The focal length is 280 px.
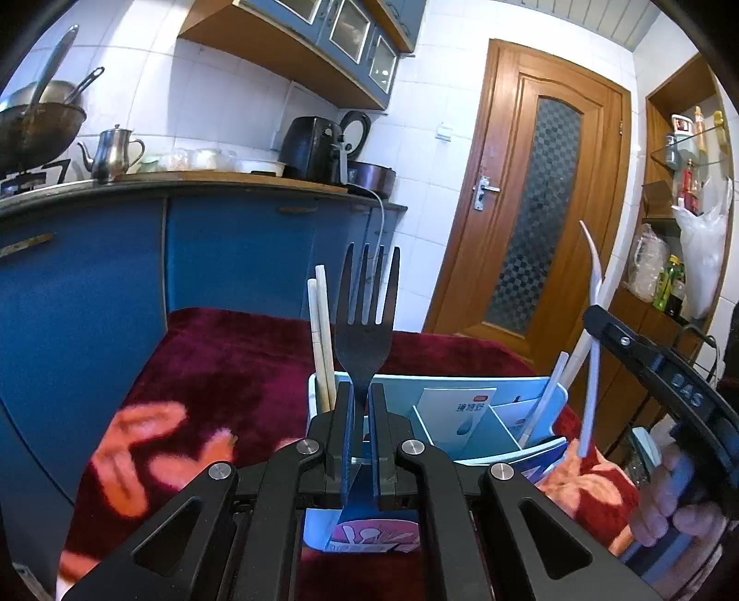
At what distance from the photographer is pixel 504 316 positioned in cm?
137.3

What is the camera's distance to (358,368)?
12.0 centimetres

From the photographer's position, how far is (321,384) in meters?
0.141

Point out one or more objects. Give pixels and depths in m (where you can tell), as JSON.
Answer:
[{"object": "white plastic stick", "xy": [543, 407], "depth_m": 0.187}, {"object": "white plastic utensil", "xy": [594, 352], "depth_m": 0.144}, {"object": "pale blue divided utensil box", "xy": [561, 393], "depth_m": 0.181}, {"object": "dark metal fork", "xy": [368, 324]}]

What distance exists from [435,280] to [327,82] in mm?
1141

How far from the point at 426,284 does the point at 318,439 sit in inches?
58.13

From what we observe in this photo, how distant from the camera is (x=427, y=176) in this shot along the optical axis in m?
1.323

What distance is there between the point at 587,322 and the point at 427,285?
1380mm

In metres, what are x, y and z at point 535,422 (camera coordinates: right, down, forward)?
(0.139, 0.086, 0.190)

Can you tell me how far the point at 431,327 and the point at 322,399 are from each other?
1453 mm

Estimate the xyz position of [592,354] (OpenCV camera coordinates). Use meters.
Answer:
(0.154, 0.025, 0.145)

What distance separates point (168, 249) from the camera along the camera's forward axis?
0.395 metres

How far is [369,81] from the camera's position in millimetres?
1001

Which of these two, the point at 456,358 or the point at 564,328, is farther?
the point at 564,328

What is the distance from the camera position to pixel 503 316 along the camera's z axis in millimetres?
1375

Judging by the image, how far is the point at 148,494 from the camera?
5.48 inches

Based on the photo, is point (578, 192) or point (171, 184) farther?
point (578, 192)

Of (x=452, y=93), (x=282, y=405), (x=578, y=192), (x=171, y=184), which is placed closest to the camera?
(x=282, y=405)
